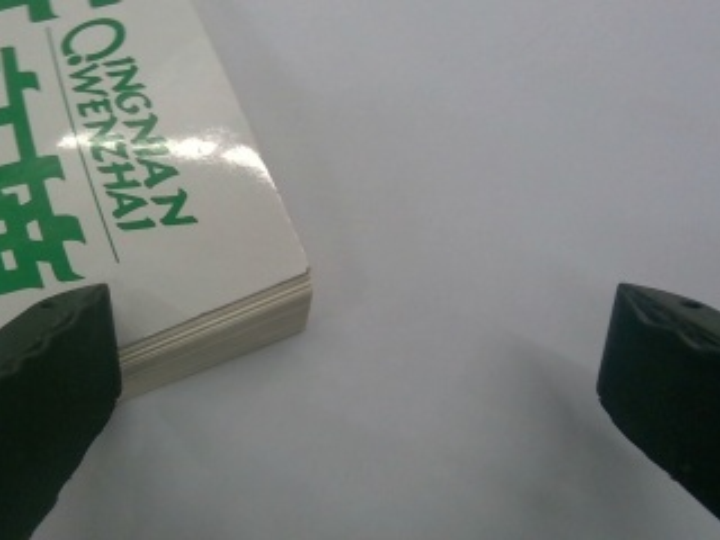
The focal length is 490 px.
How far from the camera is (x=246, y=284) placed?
8.6 centimetres

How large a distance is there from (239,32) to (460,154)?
8.0 centimetres

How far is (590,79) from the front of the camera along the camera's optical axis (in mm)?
151

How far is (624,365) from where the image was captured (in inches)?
3.16

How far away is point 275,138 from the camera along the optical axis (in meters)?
0.134

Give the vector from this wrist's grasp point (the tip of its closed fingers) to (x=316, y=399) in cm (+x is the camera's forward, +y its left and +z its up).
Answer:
(-0.8, 0.8, -2.2)

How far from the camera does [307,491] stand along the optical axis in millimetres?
97

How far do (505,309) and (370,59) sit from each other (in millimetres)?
86

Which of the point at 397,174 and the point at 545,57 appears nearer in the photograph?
the point at 397,174

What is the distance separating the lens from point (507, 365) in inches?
4.35

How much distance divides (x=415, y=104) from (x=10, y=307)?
11.3 cm

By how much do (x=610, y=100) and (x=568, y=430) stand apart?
97mm

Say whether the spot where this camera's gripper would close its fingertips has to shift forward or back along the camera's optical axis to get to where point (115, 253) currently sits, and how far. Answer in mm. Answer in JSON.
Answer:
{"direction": "back", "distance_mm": 28}

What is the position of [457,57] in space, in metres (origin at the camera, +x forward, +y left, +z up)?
(0.152, -0.030, 0.065)

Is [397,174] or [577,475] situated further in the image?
[397,174]

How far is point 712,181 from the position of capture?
136 millimetres

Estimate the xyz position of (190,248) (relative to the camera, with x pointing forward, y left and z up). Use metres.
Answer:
(0.087, 0.031, 0.004)

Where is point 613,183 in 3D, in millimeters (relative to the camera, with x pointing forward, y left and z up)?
(134, -66, 23)

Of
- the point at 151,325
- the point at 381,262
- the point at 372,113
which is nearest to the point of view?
the point at 151,325

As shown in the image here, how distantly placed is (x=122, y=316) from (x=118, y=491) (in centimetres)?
4.0

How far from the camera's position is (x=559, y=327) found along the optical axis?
115 millimetres

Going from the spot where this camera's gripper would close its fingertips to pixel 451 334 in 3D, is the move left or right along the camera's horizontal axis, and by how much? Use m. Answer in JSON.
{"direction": "right", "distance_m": 0.022}

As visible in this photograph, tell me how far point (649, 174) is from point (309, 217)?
9.1 centimetres

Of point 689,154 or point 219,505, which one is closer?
point 219,505

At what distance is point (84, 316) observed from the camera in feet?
0.230

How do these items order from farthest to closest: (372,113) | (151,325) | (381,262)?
(372,113)
(381,262)
(151,325)

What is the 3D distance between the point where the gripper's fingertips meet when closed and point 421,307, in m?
0.016
